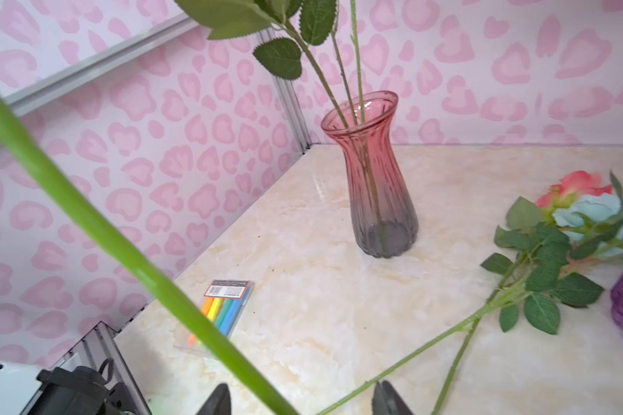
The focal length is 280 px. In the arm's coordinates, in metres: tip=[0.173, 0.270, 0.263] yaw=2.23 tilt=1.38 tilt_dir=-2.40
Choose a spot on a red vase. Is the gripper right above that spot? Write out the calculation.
Red vase: at (382, 210)
Spot straight below the gripper: (297, 398)
Offset right in the image ≈ 0.065 m
Offset up in the image ≈ 0.298 m
Image right, in the arm's axes = (cos(yaw), sin(yaw)) = (cos(2.23), sin(2.23)) = (-0.612, 0.790)
Image up, in the arm's axes = (-sin(yaw), cos(yaw)) = (-0.790, -0.612)
Move = offset right * image right + offset up * image up = 0.065 * (-0.612, 0.790) + 0.298 * (-0.790, -0.612) = (-0.275, -0.131) m
Target = tip + move = (0.173, 0.270) + (-0.275, -0.131) = (-0.102, 0.139) m
Distance to move = sqrt((-0.275)^2 + (-0.131)^2) = 0.305 m
Lined up (within 0.02 m)? 0.305 >= 0.02, so no
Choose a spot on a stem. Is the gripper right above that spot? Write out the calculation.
Stem: at (295, 35)
Spot straight below the gripper: (297, 398)
Offset right in the image ≈ 0.028 m
Offset up in the image ≈ 0.232 m
Image right, in the arm's axes = (cos(yaw), sin(yaw)) = (cos(2.23), sin(2.23)) = (-0.612, 0.790)
Image up, in the arm's axes = (-sin(yaw), cos(yaw)) = (-0.790, -0.612)
Move = offset right * image right + offset up * image up = 0.028 * (-0.612, 0.790) + 0.232 * (-0.790, -0.612) = (-0.200, -0.120) m
Target = tip + move = (0.173, 0.270) + (-0.200, -0.120) = (-0.027, 0.150) m
Distance to move = sqrt((-0.200)^2 + (-0.120)^2) = 0.233 m
Lined up (within 0.02 m)? 0.233 >= 0.02, so no
